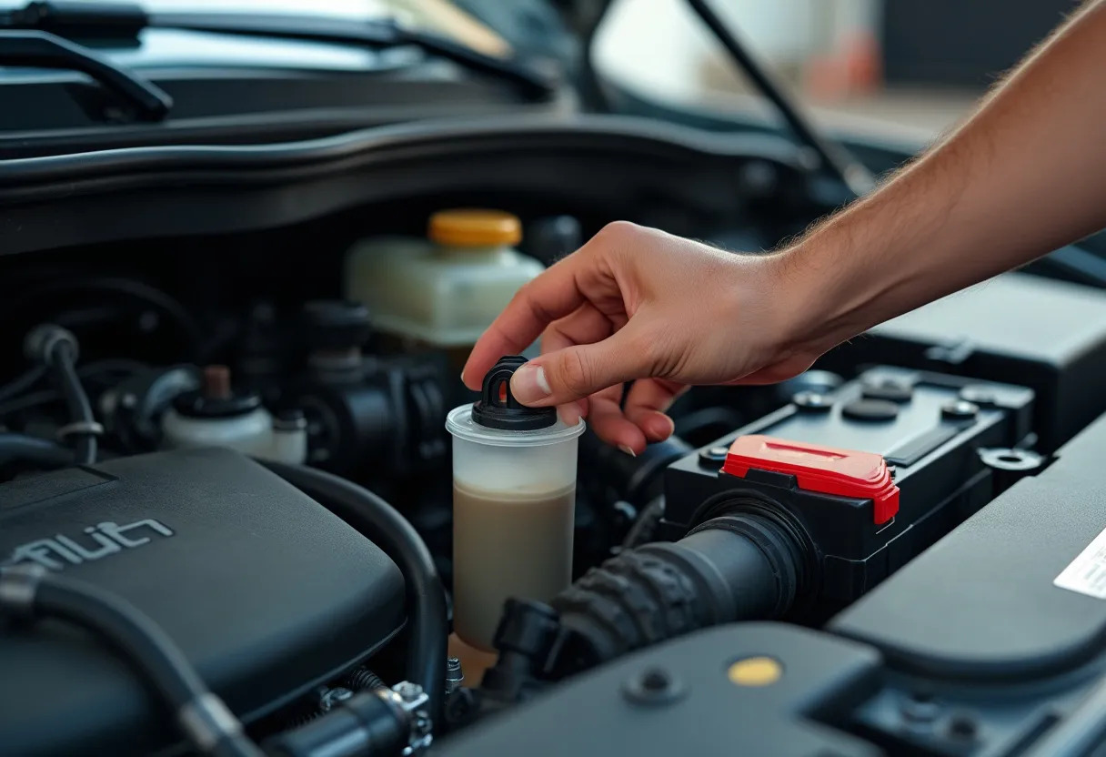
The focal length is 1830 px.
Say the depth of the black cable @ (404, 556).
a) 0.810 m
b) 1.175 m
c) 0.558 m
a
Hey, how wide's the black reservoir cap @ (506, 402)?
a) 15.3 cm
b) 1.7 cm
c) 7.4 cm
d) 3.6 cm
d
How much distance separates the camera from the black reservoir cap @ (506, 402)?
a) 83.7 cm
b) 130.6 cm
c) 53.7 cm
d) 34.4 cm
a
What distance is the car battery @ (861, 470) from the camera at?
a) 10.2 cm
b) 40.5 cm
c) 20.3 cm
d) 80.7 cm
d
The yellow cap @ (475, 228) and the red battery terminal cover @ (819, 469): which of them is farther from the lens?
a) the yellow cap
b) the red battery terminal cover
a
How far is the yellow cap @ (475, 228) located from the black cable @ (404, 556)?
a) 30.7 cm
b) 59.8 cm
a
